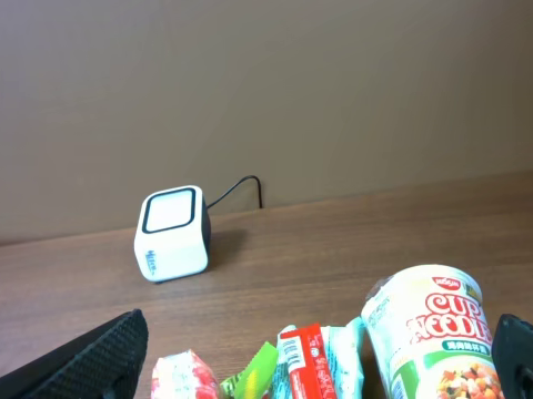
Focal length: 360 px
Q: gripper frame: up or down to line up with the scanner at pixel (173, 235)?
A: down
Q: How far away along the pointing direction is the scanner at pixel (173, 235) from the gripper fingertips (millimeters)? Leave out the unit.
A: 334
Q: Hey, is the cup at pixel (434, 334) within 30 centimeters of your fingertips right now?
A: yes
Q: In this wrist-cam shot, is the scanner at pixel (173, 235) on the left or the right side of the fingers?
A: left
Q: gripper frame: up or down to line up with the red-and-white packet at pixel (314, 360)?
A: down
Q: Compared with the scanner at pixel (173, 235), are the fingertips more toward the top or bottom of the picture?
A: bottom
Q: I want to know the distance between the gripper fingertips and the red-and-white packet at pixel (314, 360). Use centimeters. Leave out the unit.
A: 19.9
